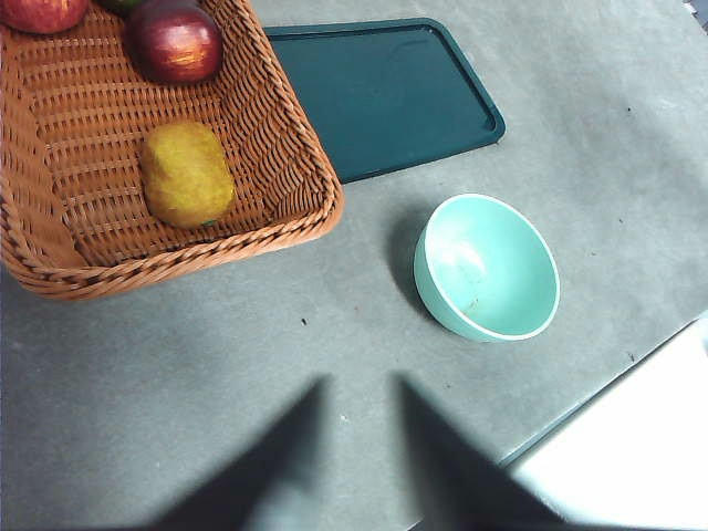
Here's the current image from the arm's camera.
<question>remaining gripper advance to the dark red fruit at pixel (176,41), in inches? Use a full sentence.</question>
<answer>The fingertips would come level with the dark red fruit at pixel (176,41) after a forward move of 10.5 inches.</answer>
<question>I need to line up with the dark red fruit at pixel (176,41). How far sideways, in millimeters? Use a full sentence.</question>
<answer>Relative to the jaws, the side-to-side position of the dark red fruit at pixel (176,41) is 126 millimeters to the left.</answer>
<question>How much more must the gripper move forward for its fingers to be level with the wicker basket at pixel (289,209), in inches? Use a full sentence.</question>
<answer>The gripper's remaining advance to be level with the wicker basket at pixel (289,209) is 9.6 inches.</answer>
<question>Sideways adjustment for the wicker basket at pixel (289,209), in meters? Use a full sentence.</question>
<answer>The lateral shift required before the jaws line up with the wicker basket at pixel (289,209) is 0.053 meters to the left.</answer>
